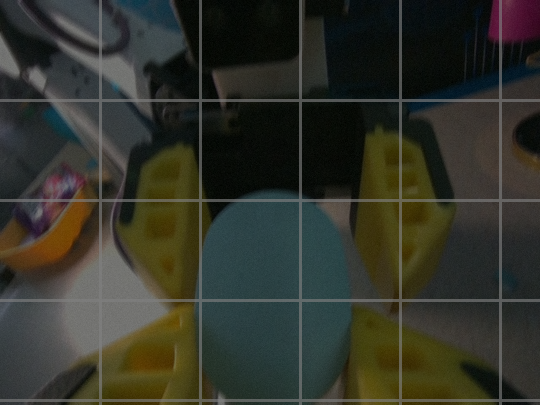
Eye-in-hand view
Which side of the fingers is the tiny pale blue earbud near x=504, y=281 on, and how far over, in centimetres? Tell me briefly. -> Just about 24.7 centimeters to the right.
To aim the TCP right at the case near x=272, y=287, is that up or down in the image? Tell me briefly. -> It's up.
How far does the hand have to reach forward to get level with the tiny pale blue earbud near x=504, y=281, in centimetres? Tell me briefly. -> Close to 21.0 centimeters.
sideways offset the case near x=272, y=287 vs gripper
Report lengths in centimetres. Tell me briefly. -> About 0.1 centimeters to the left, I think.
